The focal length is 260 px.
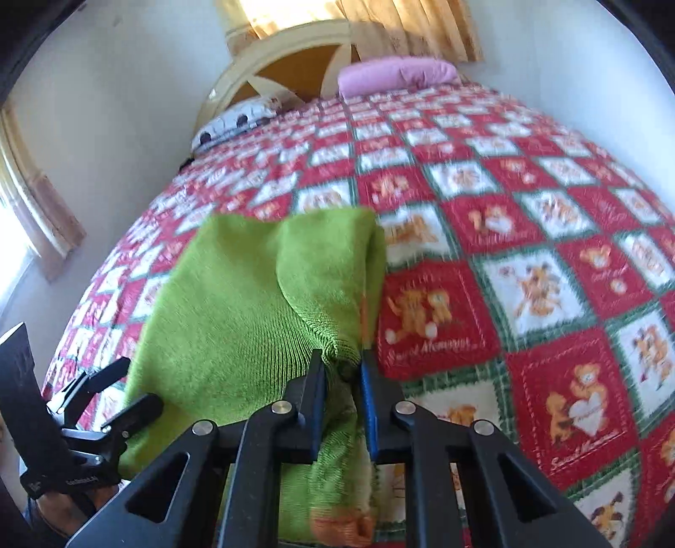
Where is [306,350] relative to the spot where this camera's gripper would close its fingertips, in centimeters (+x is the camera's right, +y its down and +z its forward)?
(-1.9, -0.5, 0.3)

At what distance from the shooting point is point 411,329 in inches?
6.79

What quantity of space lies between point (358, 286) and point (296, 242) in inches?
2.89

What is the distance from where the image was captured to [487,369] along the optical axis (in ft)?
0.44

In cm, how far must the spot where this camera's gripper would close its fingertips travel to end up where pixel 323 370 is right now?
3.3

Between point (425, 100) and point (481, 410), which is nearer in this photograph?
point (481, 410)

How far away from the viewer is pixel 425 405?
5.27 inches

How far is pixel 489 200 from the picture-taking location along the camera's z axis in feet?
0.81

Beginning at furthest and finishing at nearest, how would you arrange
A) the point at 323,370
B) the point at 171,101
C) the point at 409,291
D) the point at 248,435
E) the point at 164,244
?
the point at 171,101
the point at 164,244
the point at 409,291
the point at 323,370
the point at 248,435

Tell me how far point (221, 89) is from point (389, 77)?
113.8 cm

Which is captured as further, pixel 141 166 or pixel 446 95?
pixel 141 166

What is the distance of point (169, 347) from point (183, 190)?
30.74 inches

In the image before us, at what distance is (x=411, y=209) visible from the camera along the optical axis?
0.27 meters

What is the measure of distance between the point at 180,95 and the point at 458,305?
82.14 inches

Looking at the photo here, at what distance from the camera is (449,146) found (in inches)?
14.00

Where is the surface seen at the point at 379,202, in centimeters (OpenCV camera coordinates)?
(4.5, -10.4, 29.3)

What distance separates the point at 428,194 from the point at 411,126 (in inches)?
11.91

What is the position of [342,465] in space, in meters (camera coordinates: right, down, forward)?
(0.001, 0.085, 0.107)

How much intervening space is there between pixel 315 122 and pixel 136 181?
1.48 metres

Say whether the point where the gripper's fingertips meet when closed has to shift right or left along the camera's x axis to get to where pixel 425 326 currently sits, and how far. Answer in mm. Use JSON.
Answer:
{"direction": "right", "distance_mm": 57}

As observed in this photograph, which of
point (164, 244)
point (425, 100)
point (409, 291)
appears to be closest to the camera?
point (409, 291)

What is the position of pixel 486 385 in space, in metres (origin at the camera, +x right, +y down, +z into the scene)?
(0.086, 0.056, 0.129)

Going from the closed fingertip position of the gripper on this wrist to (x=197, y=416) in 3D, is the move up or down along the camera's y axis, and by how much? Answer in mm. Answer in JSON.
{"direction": "down", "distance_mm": 45}

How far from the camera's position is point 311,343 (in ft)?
0.43

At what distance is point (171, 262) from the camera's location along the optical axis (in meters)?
0.36

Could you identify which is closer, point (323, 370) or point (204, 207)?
point (323, 370)

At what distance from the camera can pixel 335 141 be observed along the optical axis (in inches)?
19.51
